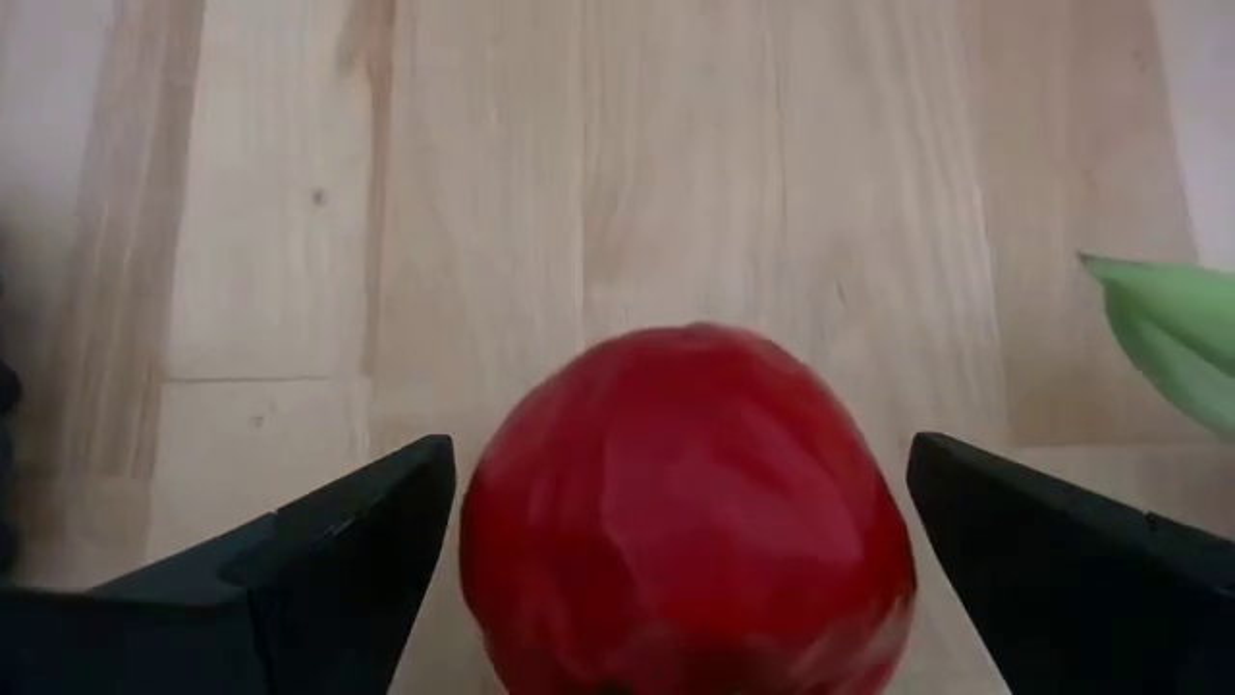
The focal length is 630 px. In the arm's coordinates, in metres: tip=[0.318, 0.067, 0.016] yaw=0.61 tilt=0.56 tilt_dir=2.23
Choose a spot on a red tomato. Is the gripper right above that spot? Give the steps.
Red tomato: at (687, 558)
Where the gripper would land: (679, 456)
Offset right in the picture ~ -0.001 m
Offset up in the picture ~ -0.012 m
Picture right, in the arm's axes = (cos(yaw), sin(yaw)) = (cos(0.61), sin(0.61)) = (0.820, 0.573)
Picture up, in the arm's axes = (-sin(yaw), cos(yaw)) = (-0.573, 0.820)
Move = offset right * picture right + offset up * picture up = -0.001 * (0.820, 0.573) + (-0.012) * (-0.573, 0.820) = (0.006, -0.010) m
Target = tip + move = (0.318, 0.067) + (0.006, -0.010) = (0.324, 0.057) m
Length of the move = sqrt(0.006**2 + (-0.010)**2) = 0.012 m
Lined up (within 0.02 m)? 0.012 < 0.02, so yes
